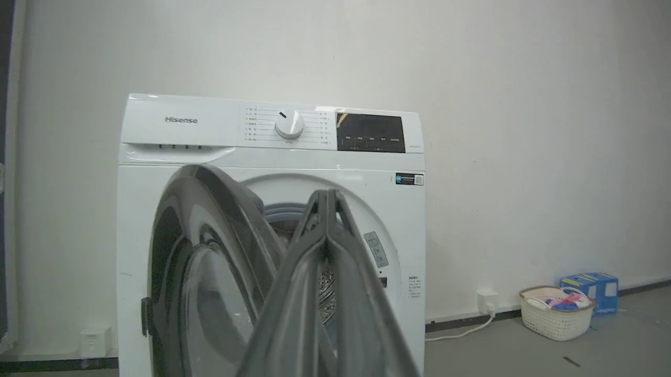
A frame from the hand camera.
**Please report the distance between the lens and point (140,232). Use a full sentence.**
The range from the camera to point (140,232) is 45.0 centimeters.

**Tell me how far into the scene point (568,234) sits, measured from the camera. Use a full sentence.**
Measured from the camera, point (568,234) is 129.6 centimeters away.

**Estimate the extra distance from the camera to point (554,310) compared with point (344,185). Use a full sentence.**
Along the optical axis, point (554,310) is offset behind point (344,185) by 53.2 centimeters.

**Is the camera closer to point (295,139) than to point (451,123)? Reply YES or NO.**
YES

